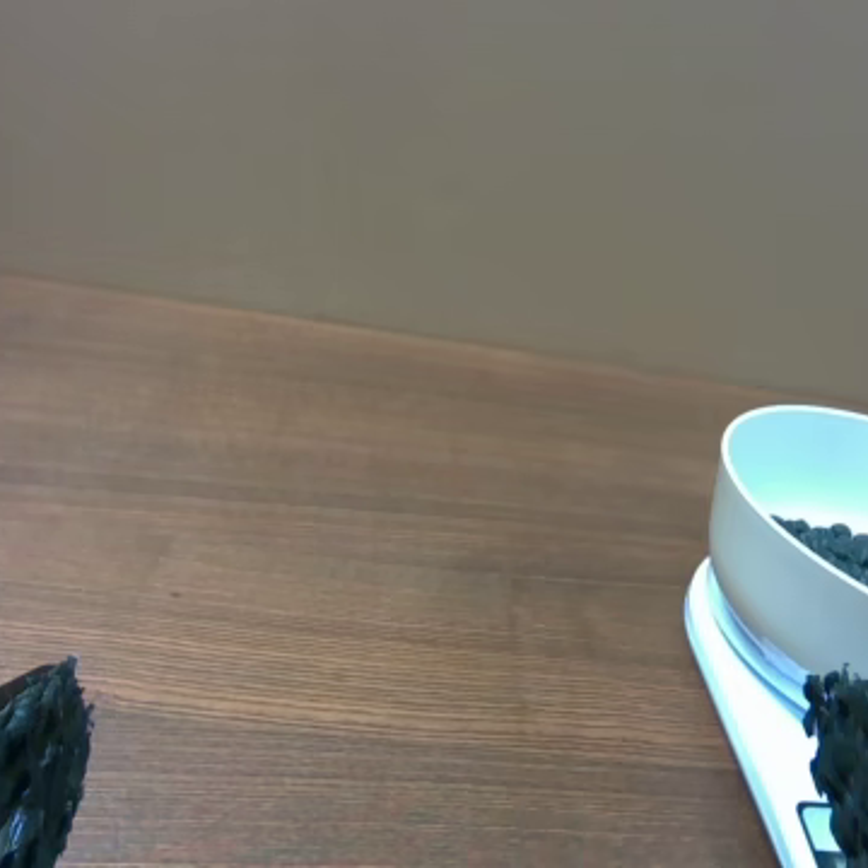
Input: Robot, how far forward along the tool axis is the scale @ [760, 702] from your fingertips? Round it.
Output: about 6 inches
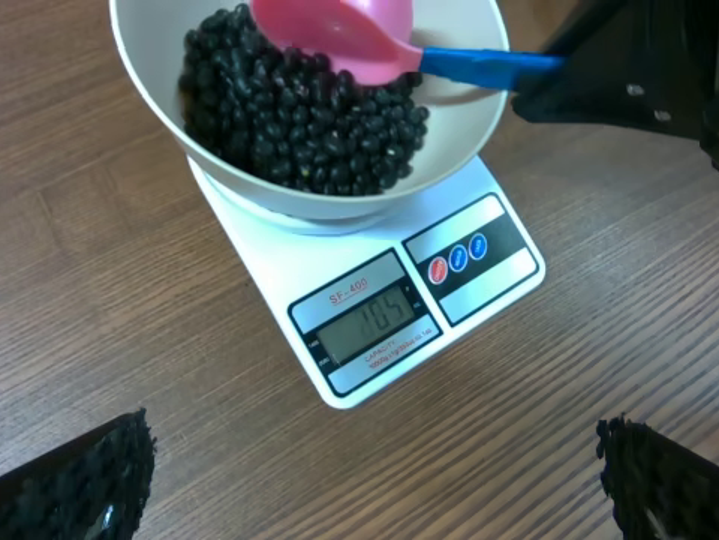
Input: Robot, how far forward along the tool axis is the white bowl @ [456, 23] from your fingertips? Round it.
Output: about 8 inches
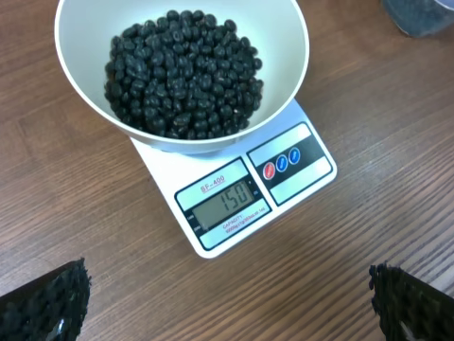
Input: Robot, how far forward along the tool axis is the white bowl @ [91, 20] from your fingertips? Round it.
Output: about 7 inches
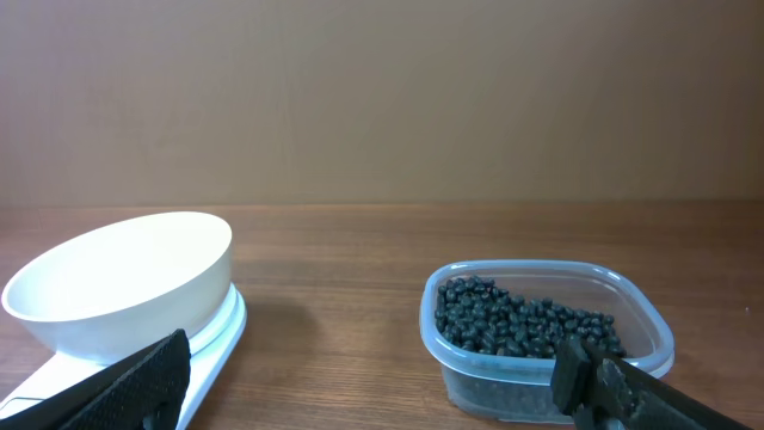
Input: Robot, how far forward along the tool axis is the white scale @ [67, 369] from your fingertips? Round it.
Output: about 6 inches
